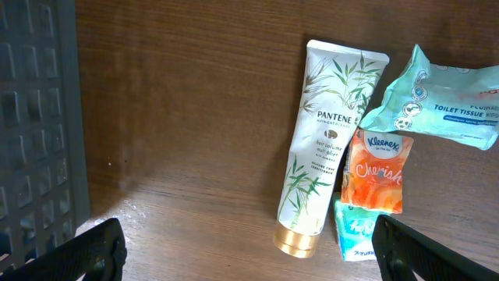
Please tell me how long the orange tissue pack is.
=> 0.074 m
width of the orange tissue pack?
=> 0.050 m
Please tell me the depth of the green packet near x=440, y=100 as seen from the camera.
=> 0.209 m
